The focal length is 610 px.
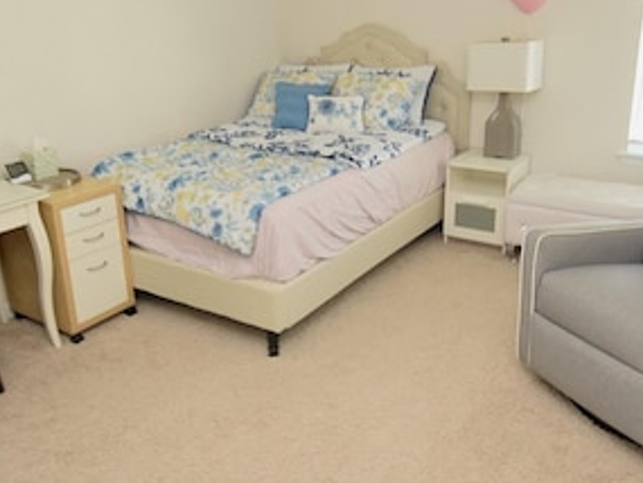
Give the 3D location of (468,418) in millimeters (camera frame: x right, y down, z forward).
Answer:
(512, 600, 2229)

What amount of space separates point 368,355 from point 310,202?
0.68 meters

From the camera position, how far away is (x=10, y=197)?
2.46 meters

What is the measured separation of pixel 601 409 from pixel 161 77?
9.11 feet

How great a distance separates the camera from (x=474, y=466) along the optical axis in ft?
6.62

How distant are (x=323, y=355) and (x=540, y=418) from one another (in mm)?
863

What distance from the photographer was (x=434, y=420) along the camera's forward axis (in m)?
2.22

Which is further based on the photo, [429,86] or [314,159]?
[429,86]

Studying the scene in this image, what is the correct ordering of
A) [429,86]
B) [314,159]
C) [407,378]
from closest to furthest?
1. [407,378]
2. [314,159]
3. [429,86]

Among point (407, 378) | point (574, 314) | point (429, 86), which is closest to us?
point (574, 314)

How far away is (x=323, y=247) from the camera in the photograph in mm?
2713

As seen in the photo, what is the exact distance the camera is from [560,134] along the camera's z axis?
11.5ft

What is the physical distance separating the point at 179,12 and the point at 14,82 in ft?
3.71

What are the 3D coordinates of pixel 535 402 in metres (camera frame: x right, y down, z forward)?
(0.77, 0.56, 2.30)

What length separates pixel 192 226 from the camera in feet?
8.59

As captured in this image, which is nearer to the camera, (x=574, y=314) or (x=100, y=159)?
(x=574, y=314)

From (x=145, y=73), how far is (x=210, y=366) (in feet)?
5.78

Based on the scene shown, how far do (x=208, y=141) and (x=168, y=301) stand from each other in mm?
961

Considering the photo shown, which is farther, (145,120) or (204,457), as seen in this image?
(145,120)

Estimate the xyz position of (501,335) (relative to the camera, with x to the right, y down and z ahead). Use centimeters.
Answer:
(78, 39, 271)

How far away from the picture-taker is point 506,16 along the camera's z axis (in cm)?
344

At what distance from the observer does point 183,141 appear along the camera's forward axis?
346 centimetres

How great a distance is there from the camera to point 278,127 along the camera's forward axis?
11.9 ft
